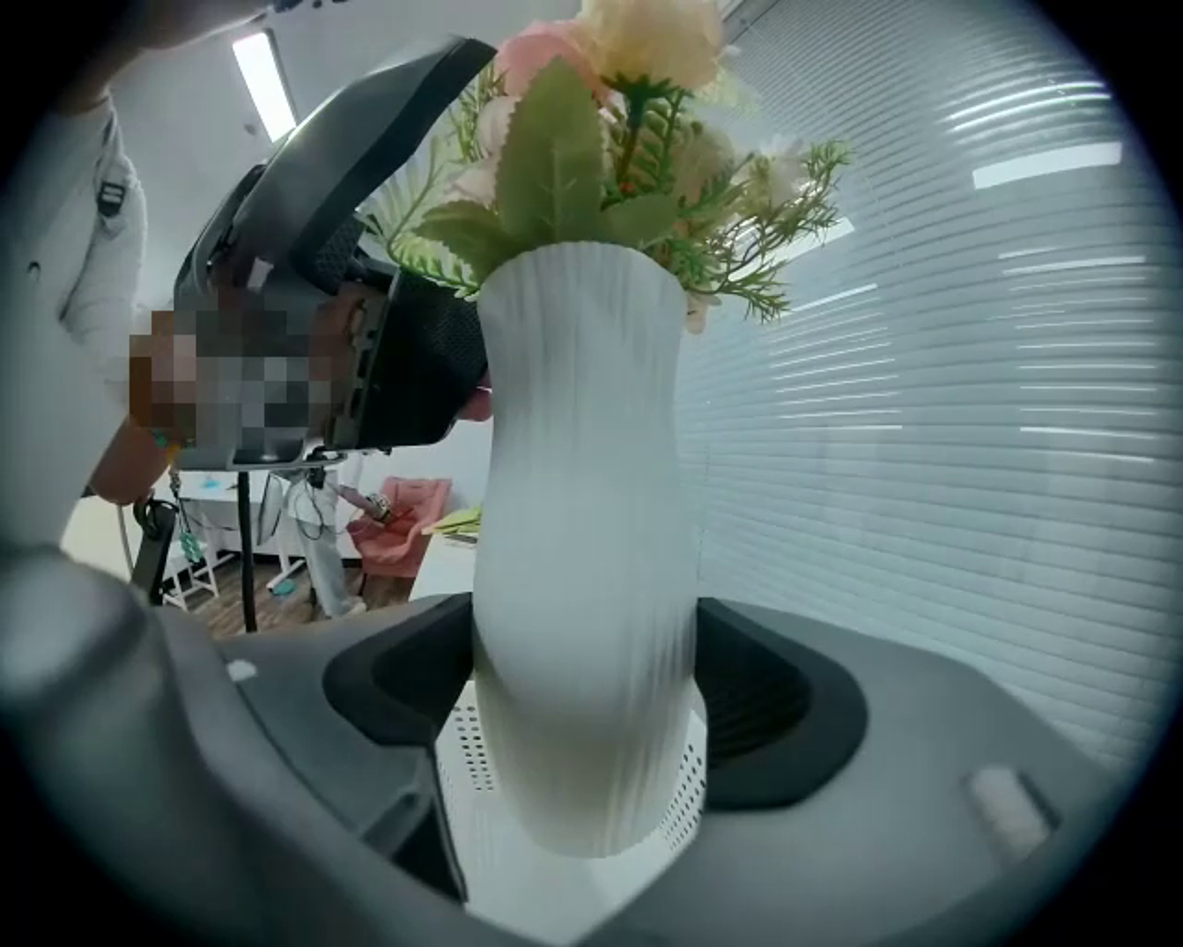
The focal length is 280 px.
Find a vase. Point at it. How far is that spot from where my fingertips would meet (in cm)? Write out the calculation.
Where the fingertips would meet: at (572, 598), depth ≈ 10.7 cm
Vase: at (585, 592), depth ≈ 6.3 cm
Ahead = object depth - fingertip depth = 6.3 - 10.7 = -4.4 cm
Right of the fingertips ≈ 0.6 cm
Down from the fingertips ≈ -2.3 cm
Straight-line distance = √(ahead² + right² + down²) = √((-4.4)² + 0.6² + (-2.3)²) = 5.0 cm
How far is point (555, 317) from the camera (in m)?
0.068
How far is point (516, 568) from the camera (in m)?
0.067
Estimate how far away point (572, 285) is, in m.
0.066
